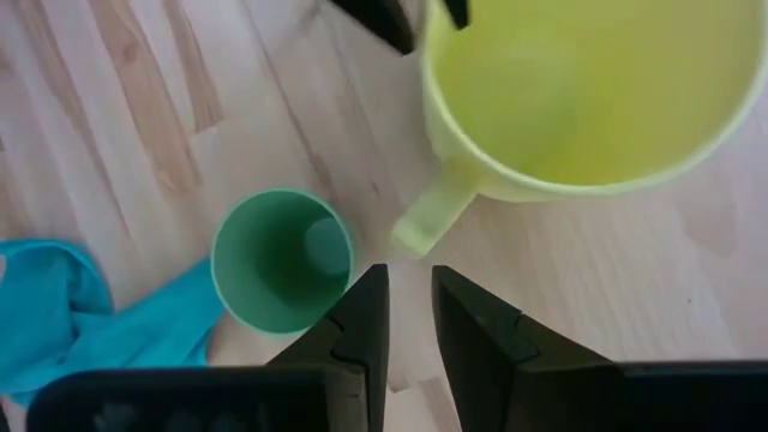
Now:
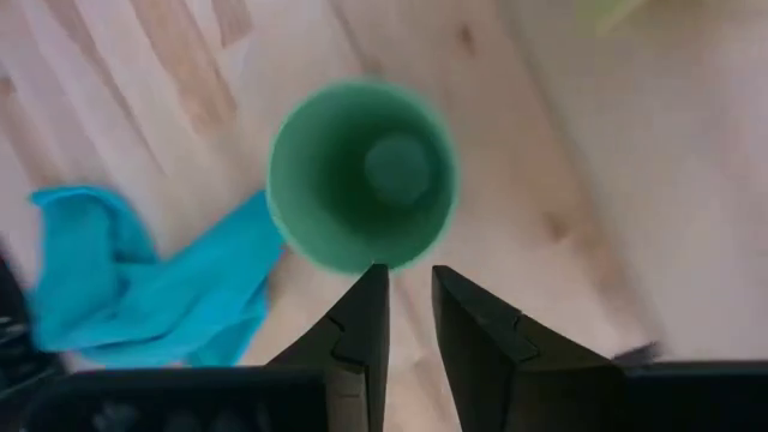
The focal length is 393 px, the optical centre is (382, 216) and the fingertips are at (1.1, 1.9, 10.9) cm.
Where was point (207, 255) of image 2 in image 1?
[157, 309]
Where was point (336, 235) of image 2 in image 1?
[264, 300]
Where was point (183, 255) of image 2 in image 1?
[135, 308]
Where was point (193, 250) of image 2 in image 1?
[146, 304]
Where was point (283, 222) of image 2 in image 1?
[220, 289]
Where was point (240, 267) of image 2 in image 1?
[185, 321]
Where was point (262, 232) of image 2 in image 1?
[207, 292]
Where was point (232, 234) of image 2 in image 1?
[182, 290]
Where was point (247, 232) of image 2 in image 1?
[195, 291]
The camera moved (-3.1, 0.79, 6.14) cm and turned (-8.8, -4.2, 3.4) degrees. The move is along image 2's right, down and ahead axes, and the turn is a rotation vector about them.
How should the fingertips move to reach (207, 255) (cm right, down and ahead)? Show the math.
Same point in image 1: (157, 309)
Lens distortion: small
Without the rotation = (157, 309) rotated by (8.8, 4.2, -3.4) degrees = (203, 256)
Shift in x = 203 − 207 = -4 px, too small to triangulate
Depth by eye ≈ 28.3 cm
Right of the camera = (x − centre x) × depth / focal length = (207 − 382) × 28.3 / 393 = -12.6 cm
Down from the camera = (y − centre y) × depth / focal length = (255 − 216) × 28.3 / 393 = 2.8 cm
From the fingertips = (right, down, depth) − fingertips = (-12.6, 2.8, 28.3) − (1.1, 1.9, 10.9) = (-13.7, 0.9, 17.4) cm
Is that point where the fingertips would close? no
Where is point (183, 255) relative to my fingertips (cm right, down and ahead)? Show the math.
Same point in image 1: (135, 308)
Lens distortion: small
Without the rotation = (135, 308) rotated by (8.8, 4.2, -3.4) degrees = (183, 256)
Shift in y = 256 − 255 = 1 px, too small to triangulate
Depth by eye ≈ 29.1 cm
Right of the camera ≈ -14.9 cm
Down from the camera ≈ 2.9 cm
From the fingertips = (right, down, depth) − fingertips = (-14.9, 2.9, 29.1) − (1.1, 1.9, 10.9) = (-16.0, 1.0, 18.2) cm
Is that point where the fingertips would close? no
